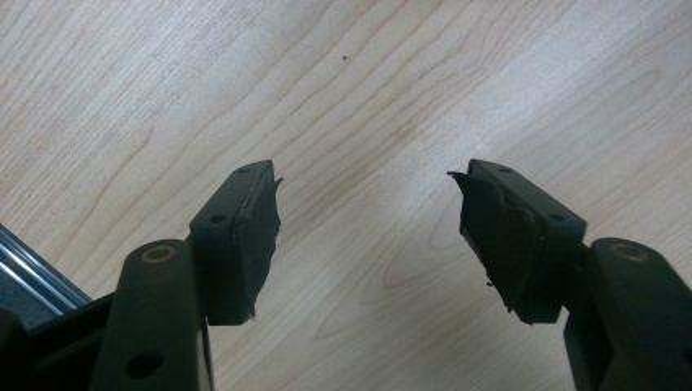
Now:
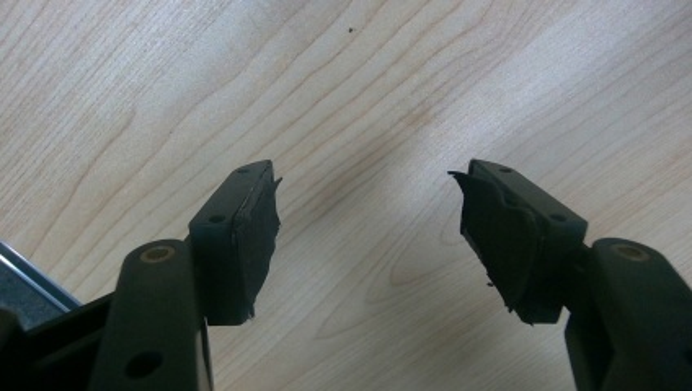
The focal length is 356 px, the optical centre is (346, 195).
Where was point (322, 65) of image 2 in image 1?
[319, 89]
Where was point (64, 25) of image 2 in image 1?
[93, 56]
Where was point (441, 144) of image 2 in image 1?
[427, 157]
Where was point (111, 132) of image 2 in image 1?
[131, 149]
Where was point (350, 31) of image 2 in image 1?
[344, 59]
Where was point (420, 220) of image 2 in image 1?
[410, 227]
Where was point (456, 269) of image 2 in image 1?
[444, 272]
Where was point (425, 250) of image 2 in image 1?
[415, 254]
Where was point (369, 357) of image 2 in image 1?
[366, 356]
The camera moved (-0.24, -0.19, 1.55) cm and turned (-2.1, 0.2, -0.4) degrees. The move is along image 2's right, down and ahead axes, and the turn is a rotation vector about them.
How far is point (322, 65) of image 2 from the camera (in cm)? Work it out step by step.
In image 1: (319, 89)
Lens distortion: small
Corrected for the turn = (319, 89) rotated by (2.1, -0.2, 0.4) degrees = (318, 74)
Disparity in y = 74 - 65 = 9 px, too small to triangulate
Estimated depth ~ 13.7 cm
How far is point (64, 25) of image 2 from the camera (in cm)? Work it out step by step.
In image 1: (93, 56)
Lens distortion: small
Corrected for the turn = (93, 56) rotated by (2.1, -0.2, 0.4) degrees = (88, 39)
Disparity in x = 88 - 64 = 24 px
Pixels from centre = 88 - 346 = -258 px
Depth = (focal length * move right - pixels from centre * move ahead) / disparity = (356 * (-0.24) - (-258) * 1.55) / 24 = (-85.44 - (-399.9)) / 24 = 314.46 / 24 = 13.1 cm
